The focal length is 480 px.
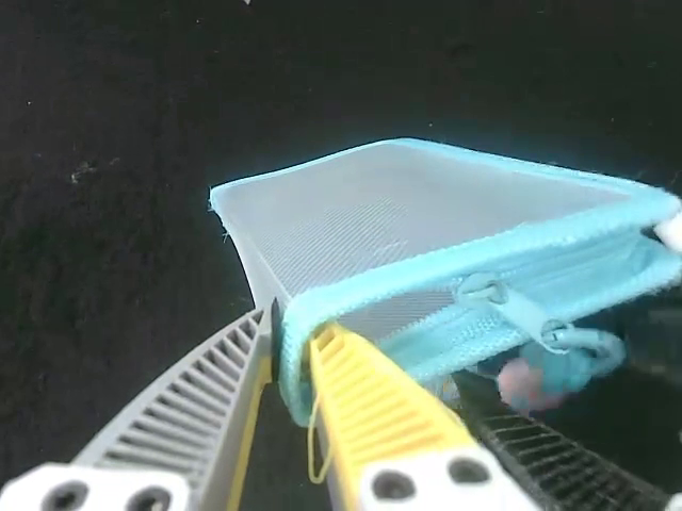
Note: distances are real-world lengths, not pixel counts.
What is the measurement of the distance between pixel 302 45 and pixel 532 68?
0.18m

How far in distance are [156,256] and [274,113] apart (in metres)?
0.14

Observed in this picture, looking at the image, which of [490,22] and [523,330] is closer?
[523,330]

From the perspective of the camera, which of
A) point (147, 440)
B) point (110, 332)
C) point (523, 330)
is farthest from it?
point (110, 332)

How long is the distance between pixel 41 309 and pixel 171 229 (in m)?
0.10

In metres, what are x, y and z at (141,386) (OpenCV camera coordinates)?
(-0.111, 0.081, 0.287)

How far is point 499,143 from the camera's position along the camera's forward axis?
1.124ft

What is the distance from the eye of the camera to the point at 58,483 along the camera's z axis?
71 mm

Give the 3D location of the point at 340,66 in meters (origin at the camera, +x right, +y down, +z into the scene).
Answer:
(0.009, -0.147, 0.389)

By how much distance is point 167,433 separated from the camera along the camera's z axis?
0.290 ft

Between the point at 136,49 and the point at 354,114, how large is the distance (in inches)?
8.01

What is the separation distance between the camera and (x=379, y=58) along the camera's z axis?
1.279 ft

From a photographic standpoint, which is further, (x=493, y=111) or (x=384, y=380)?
(x=493, y=111)

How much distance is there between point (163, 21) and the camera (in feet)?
1.42

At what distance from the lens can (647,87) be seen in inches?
13.92

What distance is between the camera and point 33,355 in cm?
30.3

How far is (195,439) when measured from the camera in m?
0.09
